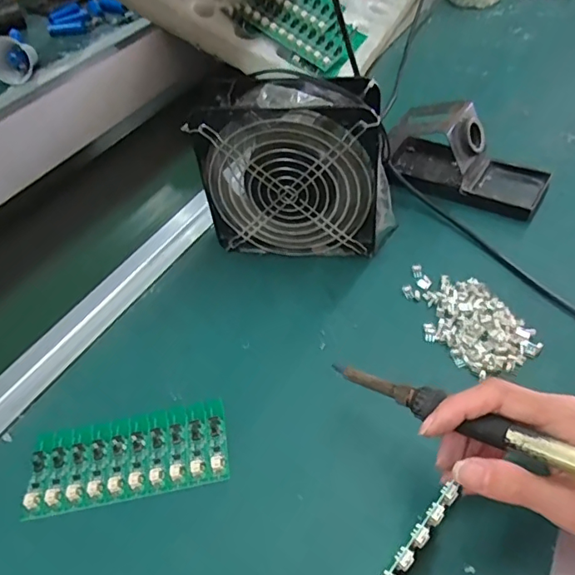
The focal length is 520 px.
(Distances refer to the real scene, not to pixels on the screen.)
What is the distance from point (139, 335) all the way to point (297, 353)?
5.38 inches

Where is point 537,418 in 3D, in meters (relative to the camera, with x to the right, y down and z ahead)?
(0.130, 0.068, 0.269)

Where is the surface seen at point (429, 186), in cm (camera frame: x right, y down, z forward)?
(14.5, -10.2, 52.7)

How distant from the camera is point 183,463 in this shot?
0.358 m

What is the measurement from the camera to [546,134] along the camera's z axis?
0.593 meters

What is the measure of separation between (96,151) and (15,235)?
0.143 m

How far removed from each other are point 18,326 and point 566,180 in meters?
0.607

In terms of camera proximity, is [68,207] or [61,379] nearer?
[61,379]

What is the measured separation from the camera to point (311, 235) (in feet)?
1.545

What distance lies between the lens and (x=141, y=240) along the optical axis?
62.8 centimetres

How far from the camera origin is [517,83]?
678 millimetres

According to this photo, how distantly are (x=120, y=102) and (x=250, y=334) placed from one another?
39.1 centimetres

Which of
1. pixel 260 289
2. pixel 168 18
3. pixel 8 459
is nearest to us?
pixel 8 459

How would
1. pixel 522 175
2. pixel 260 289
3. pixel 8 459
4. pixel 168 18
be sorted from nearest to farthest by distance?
pixel 8 459, pixel 260 289, pixel 522 175, pixel 168 18

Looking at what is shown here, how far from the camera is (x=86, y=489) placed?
0.351m

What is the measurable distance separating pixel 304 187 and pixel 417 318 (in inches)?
5.65

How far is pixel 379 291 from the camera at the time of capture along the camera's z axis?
0.451 metres

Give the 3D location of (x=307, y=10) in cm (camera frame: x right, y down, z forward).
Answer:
(2.7, -37.2, 69.7)

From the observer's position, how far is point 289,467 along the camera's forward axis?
0.368 m

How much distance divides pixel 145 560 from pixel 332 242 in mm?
292

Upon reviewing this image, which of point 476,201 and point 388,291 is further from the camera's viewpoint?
point 476,201

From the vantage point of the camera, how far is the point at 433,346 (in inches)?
16.01

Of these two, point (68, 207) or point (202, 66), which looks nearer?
point (68, 207)
